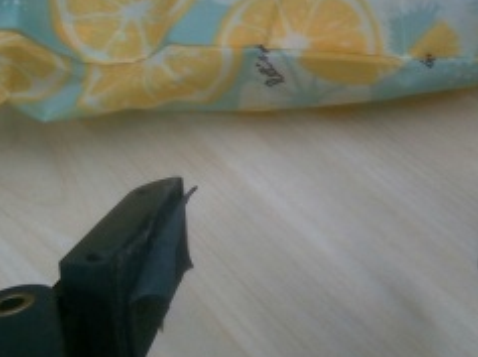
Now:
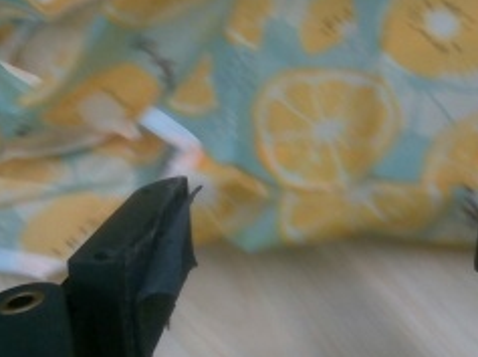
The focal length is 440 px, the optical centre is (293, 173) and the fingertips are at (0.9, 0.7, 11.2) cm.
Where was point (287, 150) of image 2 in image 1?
[91, 29]
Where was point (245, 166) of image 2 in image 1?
[32, 35]
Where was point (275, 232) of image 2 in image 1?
[75, 104]
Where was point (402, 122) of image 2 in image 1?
out of view
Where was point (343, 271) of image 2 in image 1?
[145, 132]
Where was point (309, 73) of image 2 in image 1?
out of view
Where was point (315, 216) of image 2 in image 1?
[114, 84]
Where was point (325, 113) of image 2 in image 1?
out of view
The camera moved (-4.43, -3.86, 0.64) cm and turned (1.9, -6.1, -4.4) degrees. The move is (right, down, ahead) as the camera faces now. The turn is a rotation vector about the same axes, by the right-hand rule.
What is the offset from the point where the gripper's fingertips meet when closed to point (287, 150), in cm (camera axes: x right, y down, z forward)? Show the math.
Same point in image 1: (91, 29)
Lens distortion: small
With the camera's turn undone = (91, 29) rotated by (-1.9, 6.1, 4.4) degrees = (157, 38)
Parallax in x = 157 - 287 = -130 px
Pixels from centre = 157 - 293 = -136 px
Depth = (focal length · move right - pixels from centre · move ahead) / parallax = (440 · (-4.43) - (-136) · 0.64) / (-130) = (-1949.2 - (-87.04)) / (-130) = -1862.16 / (-130) = 14.3 cm
Right of the camera = (x - centre x) · depth / focal length = (287 - 293) · 14.3 / 440 = -0.2 cm
Down from the camera = (y - centre y) · depth / focal length = (150 - 173) · 14.3 / 440 = -0.7 cm
Offset = (right, down, depth) - fingertips = (-0.2, -0.7, 14.3) - (0.9, 0.7, 11.2) = (-1.1, -1.4, 3.1) cm
Between the fingers? no
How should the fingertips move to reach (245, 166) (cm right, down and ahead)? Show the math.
Same point in image 1: (32, 35)
Lens distortion: small
With the camera's turn undone = (32, 35) rotated by (-1.9, 6.1, 4.4) degrees = (104, 41)
Parallax in x = 104 - 245 = -141 px
Pixels from centre = 104 - 293 = -189 px
Depth = (focal length · move right - pixels from centre · move ahead) / parallax = (440 · (-4.43) - (-189) · 0.64) / (-141) = (-1949.2 - (-120.96)) / (-141) = -1828.24 / (-141) = 13.0 cm
Right of the camera = (x - centre x) · depth / focal length = (245 - 293) · 13.0 / 440 = -1.4 cm
Down from the camera = (y - centre y) · depth / focal length = (166 - 173) · 13.0 / 440 = -0.2 cm
Offset = (right, down, depth) - fingertips = (-1.4, -0.2, 13.0) - (0.9, 0.7, 11.2) = (-2.3, -0.9, 1.8) cm
Between the fingers? no
